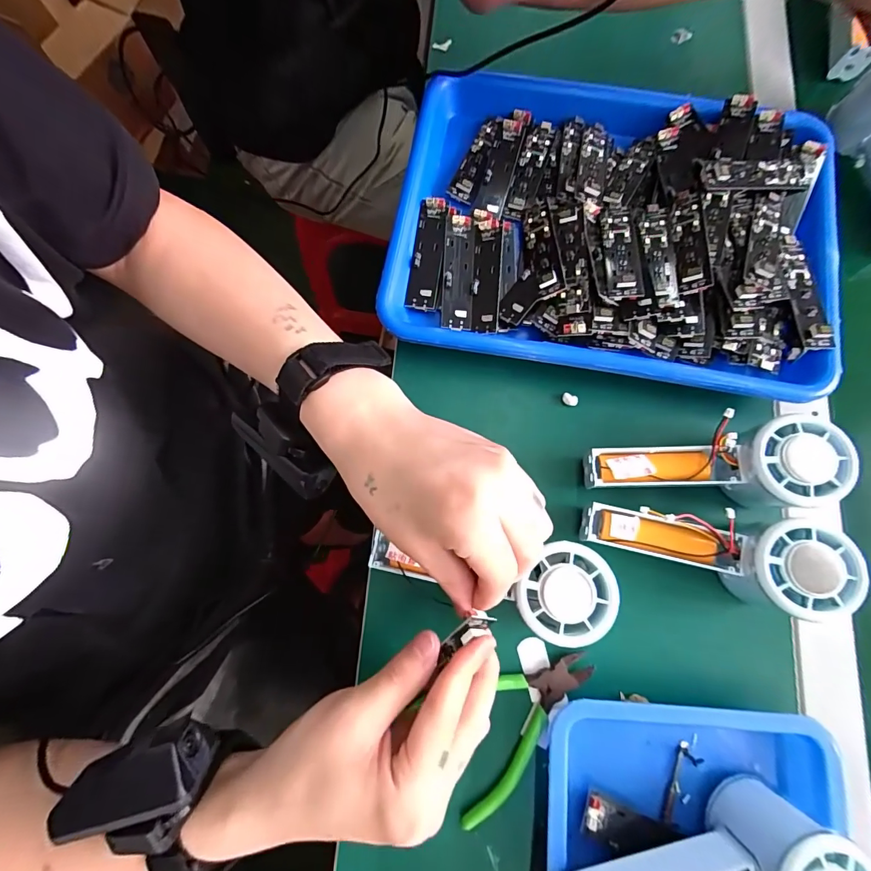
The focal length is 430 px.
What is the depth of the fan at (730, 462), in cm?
29.9
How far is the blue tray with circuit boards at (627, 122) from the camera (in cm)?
34.0
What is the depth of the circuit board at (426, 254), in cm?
34.1
